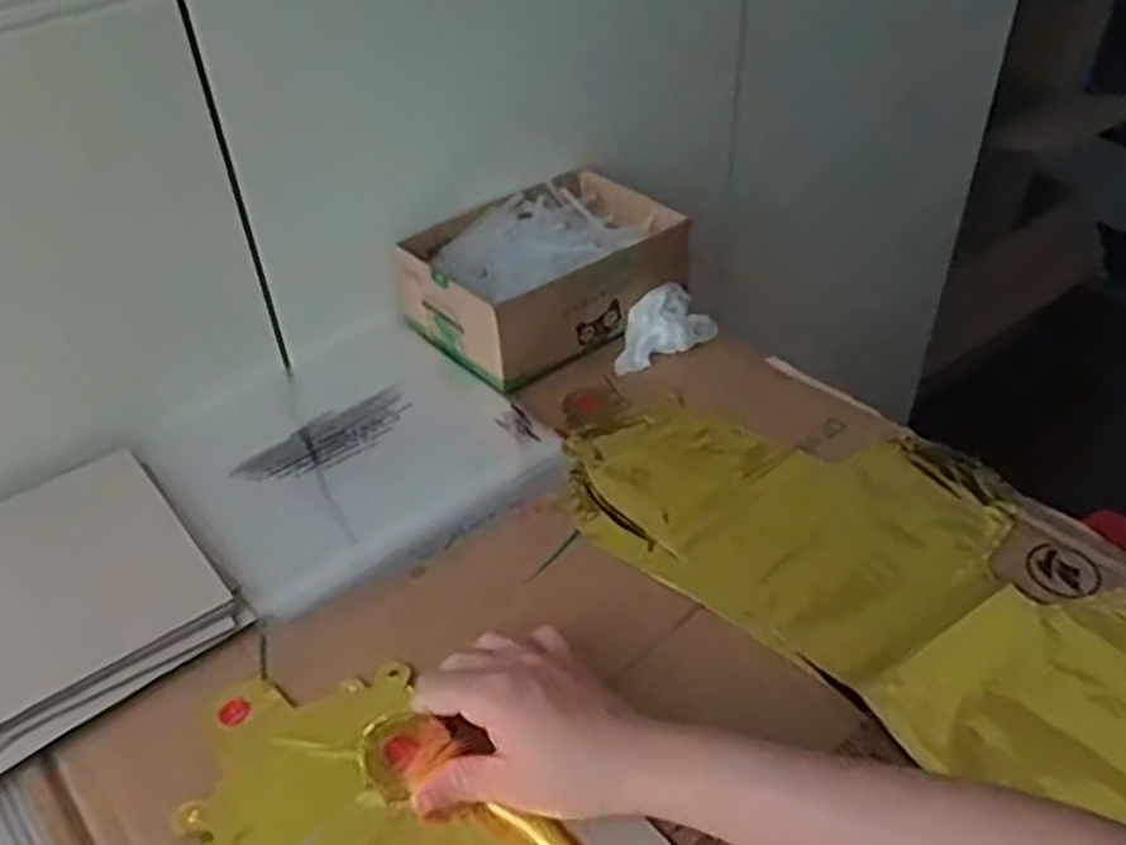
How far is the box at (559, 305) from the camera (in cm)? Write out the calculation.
Edge pixels: (424, 338), (679, 212)
True span ≈ 21.4 cm
Apparent span = √((679 - 424)² + (338 - 212)²) = 284 px
Focal length ≈ 960 px
Depth = focal length · true span / apparent span = 960 · 21.4 / 284 = 72.3 cm
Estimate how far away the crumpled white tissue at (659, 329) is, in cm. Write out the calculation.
Edge pixels: (613, 368), (716, 323)
True span ≈ 8.0 cm
Apparent span = √((716 - 613)² + (368 - 323)²) = 112 px
Depth = focal length · true span / apparent span = 960 · 8.0 / 112 = 68.6 cm
